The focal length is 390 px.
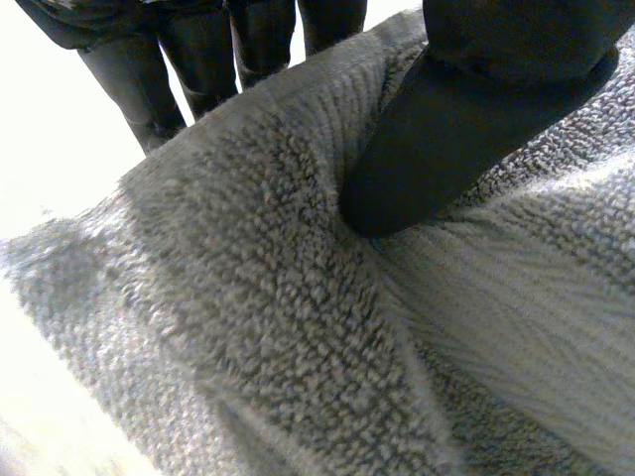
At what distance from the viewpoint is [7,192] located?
0.651 meters

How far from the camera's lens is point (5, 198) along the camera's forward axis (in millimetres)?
648

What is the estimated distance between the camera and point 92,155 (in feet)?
2.315

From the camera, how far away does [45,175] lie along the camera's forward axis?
67.8 cm
